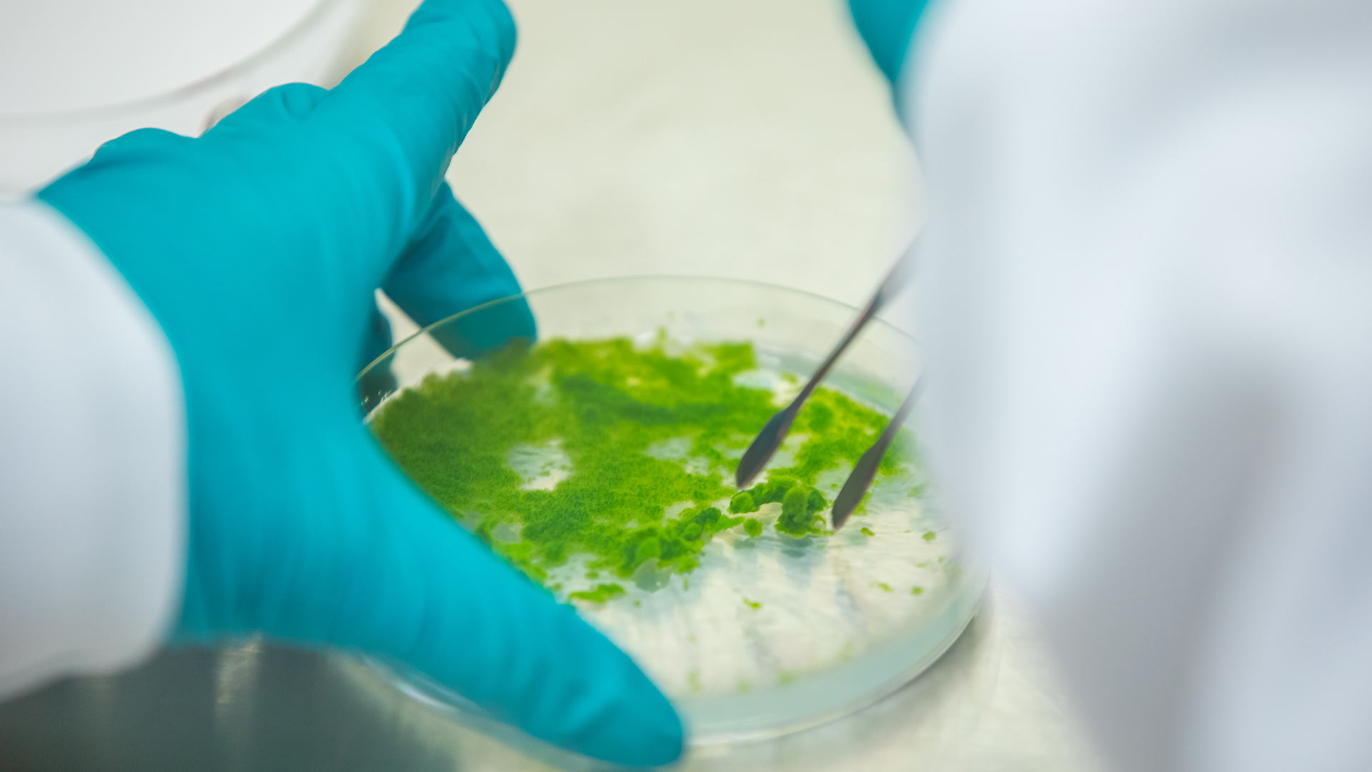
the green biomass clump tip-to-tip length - 89 millimetres.
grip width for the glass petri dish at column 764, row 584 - 85 millimetres.
